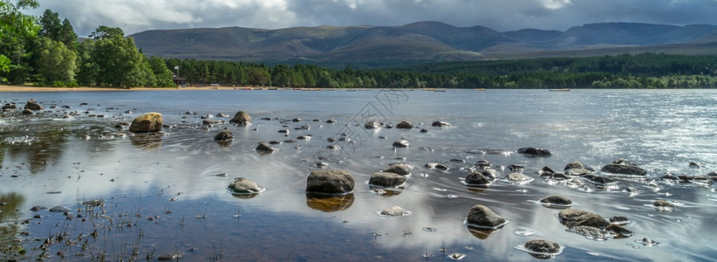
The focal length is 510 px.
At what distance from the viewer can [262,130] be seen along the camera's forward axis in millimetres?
42375

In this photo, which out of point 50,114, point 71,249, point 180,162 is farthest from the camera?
point 50,114

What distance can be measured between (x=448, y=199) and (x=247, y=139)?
21.0 m

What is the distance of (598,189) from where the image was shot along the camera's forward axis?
63.8 feet

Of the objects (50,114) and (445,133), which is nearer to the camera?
(445,133)

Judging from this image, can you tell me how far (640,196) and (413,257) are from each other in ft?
37.3

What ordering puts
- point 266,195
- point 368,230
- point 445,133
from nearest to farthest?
point 368,230 < point 266,195 < point 445,133

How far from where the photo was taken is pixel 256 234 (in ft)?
41.8

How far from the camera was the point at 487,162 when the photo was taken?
2559 cm

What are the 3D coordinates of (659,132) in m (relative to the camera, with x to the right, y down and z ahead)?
(26.40, 0.11, 44.41)

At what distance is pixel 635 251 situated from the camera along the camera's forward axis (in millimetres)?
12070

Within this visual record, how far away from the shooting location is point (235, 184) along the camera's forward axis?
58.5 ft

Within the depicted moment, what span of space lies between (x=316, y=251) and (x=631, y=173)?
1732 cm

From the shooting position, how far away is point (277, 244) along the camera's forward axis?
12.0 metres

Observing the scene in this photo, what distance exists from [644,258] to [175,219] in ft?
38.5

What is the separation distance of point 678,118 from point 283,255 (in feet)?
212

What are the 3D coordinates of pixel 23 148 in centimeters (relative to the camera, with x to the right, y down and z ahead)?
(-1811, 97, 2738)

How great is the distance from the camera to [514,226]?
14.1 metres

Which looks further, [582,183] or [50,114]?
[50,114]

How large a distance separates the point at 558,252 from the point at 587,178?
11075 millimetres

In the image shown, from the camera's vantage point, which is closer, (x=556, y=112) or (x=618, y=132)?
(x=618, y=132)

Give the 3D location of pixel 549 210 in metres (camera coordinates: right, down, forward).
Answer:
(6.05, 2.50, 16.03)

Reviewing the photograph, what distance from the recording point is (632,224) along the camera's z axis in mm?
14461
